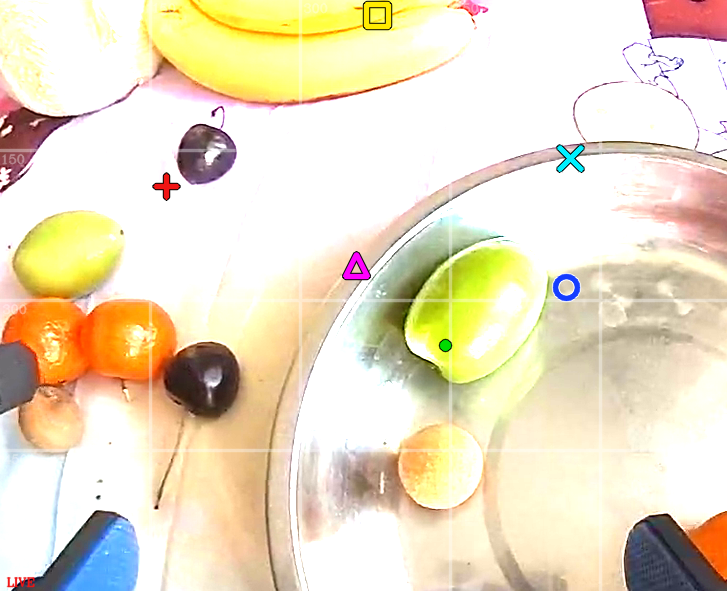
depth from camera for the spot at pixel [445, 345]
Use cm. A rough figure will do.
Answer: It's 18 cm away.
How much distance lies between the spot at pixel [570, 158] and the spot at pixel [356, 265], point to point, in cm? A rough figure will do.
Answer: Straight line: 9 cm.
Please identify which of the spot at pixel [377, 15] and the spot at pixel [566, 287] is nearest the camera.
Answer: Should be the spot at pixel [566, 287].
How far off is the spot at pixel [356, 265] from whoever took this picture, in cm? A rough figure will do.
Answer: Around 19 cm.
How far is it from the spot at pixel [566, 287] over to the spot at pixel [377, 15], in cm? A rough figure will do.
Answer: ~16 cm
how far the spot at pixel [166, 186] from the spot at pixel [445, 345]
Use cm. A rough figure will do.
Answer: About 16 cm, straight-line.
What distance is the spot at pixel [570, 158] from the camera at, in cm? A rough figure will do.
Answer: 20 cm or so.
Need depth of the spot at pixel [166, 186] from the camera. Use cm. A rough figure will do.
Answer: The depth is 27 cm.
